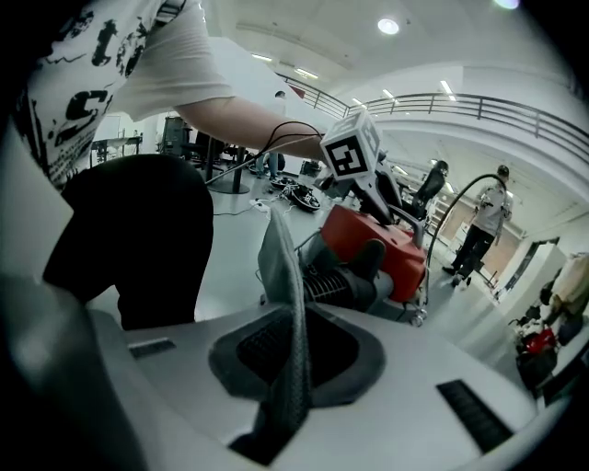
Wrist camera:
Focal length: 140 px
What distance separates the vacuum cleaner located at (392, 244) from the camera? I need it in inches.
about 6.6 inches

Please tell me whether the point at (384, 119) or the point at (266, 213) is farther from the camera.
the point at (384, 119)

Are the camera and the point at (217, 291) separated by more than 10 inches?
yes

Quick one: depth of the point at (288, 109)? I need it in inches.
about 124.7 inches

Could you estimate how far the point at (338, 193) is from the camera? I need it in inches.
about 10.1 inches

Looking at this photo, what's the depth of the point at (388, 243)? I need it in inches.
about 6.6 inches

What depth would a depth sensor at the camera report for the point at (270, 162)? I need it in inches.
about 101.1 inches

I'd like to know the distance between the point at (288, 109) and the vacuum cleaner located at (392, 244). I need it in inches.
about 183.8 inches

